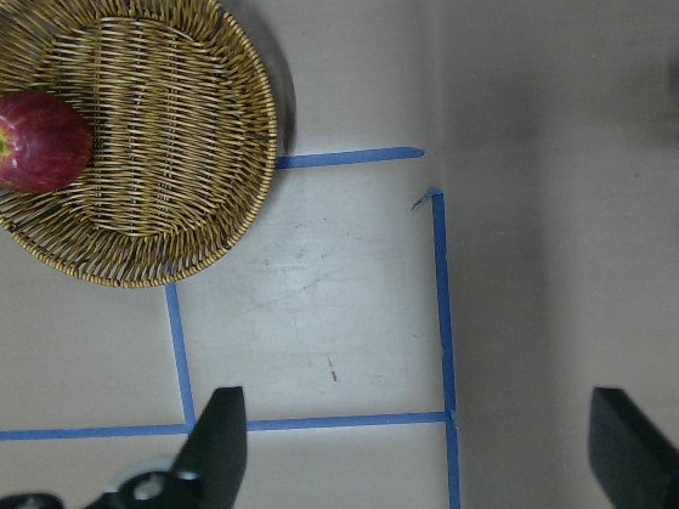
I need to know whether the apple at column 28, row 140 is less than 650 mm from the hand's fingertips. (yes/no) Yes
